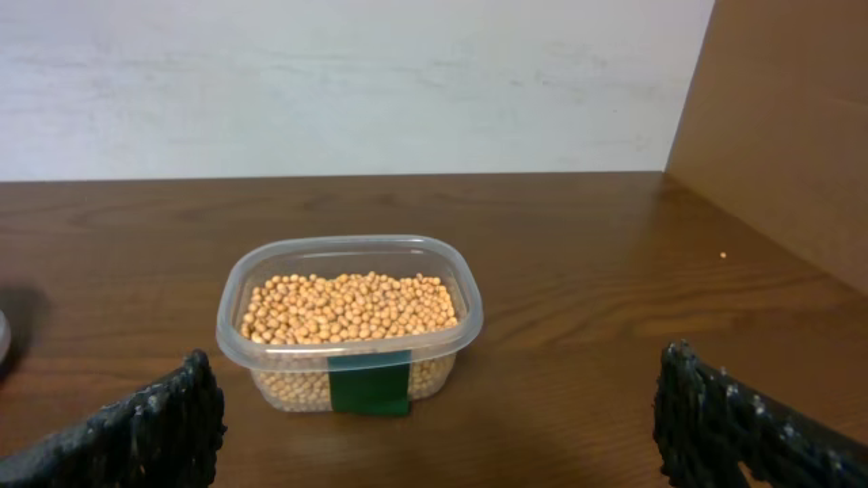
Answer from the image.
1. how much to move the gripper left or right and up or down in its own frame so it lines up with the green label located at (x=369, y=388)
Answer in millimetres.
Left 36 millimetres, then down 115 millimetres
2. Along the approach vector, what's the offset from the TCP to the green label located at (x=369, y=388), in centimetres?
About 12.8 centimetres
